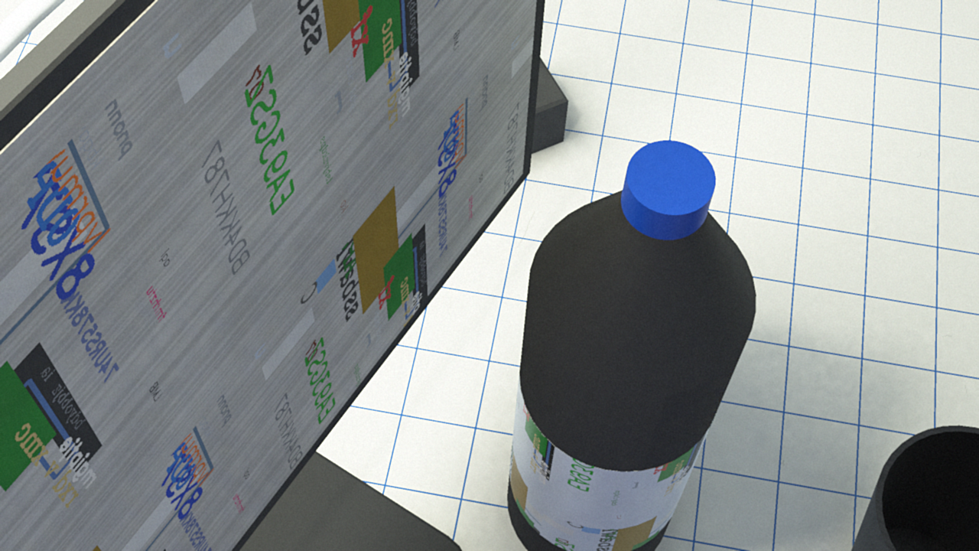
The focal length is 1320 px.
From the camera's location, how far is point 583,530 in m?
0.625

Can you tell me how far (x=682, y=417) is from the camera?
51.5cm

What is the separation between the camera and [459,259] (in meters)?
0.658

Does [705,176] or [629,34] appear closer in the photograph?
[705,176]

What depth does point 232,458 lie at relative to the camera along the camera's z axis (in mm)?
522

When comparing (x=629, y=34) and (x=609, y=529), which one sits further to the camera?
(x=629, y=34)

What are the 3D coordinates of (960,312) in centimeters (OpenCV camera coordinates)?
(27.5, 2.2, 77.4)

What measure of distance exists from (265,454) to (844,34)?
51.5 centimetres

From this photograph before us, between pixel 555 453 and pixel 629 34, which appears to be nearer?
pixel 555 453

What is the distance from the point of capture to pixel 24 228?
1.057ft

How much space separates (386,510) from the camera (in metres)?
0.696

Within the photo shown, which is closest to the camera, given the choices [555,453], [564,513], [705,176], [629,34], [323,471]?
[705,176]

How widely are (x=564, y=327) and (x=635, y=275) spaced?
0.041 metres

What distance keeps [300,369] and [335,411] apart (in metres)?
0.072

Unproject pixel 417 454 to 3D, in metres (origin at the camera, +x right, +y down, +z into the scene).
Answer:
(-0.039, 0.097, 0.722)

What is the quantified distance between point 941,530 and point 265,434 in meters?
0.367

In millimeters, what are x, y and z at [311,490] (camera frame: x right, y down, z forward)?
(-94, 113, 700)

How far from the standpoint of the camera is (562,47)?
0.864 metres

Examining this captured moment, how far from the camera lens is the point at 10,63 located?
0.847 m

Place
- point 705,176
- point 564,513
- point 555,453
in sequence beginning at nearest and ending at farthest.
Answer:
point 705,176
point 555,453
point 564,513

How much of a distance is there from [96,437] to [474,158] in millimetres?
242

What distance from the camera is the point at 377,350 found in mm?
615

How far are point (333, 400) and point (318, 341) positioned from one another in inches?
2.43
